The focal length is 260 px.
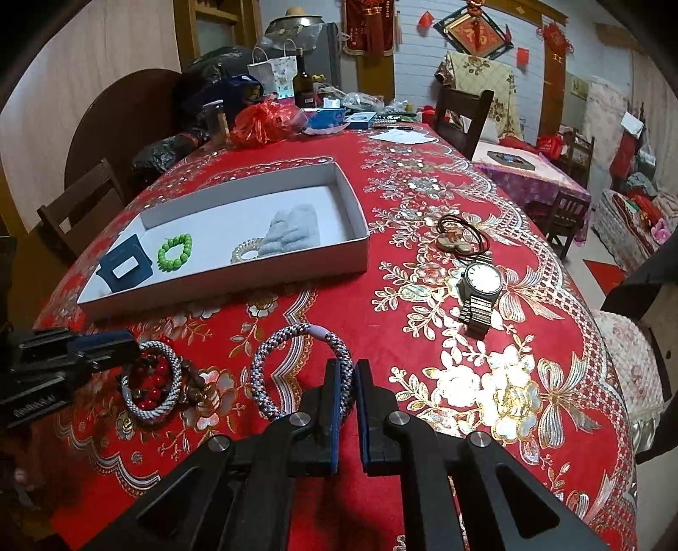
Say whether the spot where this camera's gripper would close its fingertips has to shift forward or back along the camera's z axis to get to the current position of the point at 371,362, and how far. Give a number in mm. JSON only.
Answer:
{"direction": "forward", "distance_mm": 37}

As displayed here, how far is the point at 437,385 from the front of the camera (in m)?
0.150

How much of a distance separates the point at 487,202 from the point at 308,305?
0.959ft

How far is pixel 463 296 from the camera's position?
198 millimetres

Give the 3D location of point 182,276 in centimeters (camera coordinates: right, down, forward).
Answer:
(-13.2, -2.0, 19.0)

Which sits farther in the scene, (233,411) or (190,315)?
(190,315)

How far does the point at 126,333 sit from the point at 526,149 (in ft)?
9.521

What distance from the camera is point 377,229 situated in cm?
26.8

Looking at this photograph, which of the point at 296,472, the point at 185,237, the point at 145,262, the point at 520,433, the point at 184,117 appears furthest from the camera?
the point at 184,117

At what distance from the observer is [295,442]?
0.241 feet

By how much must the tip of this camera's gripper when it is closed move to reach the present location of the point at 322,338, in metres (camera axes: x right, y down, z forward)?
(-0.011, -0.017, 0.008)

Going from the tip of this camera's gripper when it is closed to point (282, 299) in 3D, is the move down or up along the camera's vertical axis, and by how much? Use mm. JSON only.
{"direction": "up", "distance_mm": 38}

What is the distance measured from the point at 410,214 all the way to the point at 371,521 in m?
0.293

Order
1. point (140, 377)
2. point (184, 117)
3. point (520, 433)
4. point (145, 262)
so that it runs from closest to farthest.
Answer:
1. point (520, 433)
2. point (140, 377)
3. point (145, 262)
4. point (184, 117)

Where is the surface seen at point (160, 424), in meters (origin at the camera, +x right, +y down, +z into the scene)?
(-0.127, 0.087, 0.137)

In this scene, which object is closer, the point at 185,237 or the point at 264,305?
the point at 264,305

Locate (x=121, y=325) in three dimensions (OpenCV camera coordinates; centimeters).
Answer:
(-23.2, 2.5, 20.3)

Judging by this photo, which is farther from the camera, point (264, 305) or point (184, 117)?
point (184, 117)

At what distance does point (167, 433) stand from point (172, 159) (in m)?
1.039

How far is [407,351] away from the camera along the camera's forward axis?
0.554ft

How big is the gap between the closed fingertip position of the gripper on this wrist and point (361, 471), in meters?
0.057

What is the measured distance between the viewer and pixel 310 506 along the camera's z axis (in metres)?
0.107

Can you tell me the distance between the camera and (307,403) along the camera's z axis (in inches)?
3.53

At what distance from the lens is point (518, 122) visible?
1.848m

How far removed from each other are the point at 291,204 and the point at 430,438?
0.318 meters

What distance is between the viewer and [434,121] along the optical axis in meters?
0.771

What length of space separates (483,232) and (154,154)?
1.075 m
